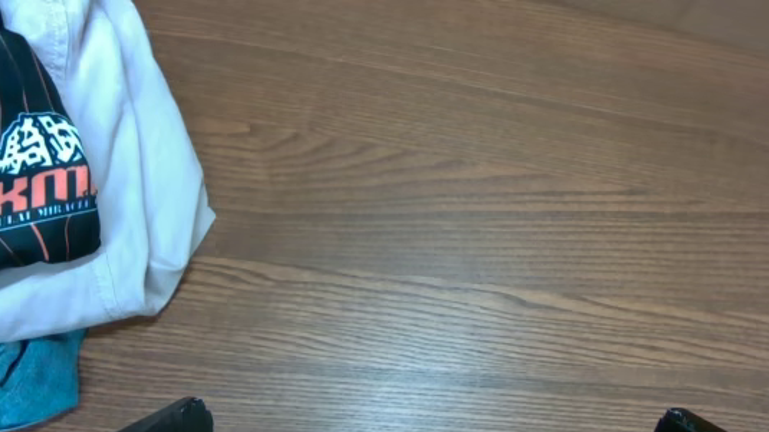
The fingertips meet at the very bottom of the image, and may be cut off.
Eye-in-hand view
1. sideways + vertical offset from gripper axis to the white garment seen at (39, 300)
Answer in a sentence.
To center the white garment seen at (39, 300) on the tool axis, the gripper moves 22 cm to the left and 6 cm down.
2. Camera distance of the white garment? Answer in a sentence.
Looking through the camera, the white garment is about 25 cm away.
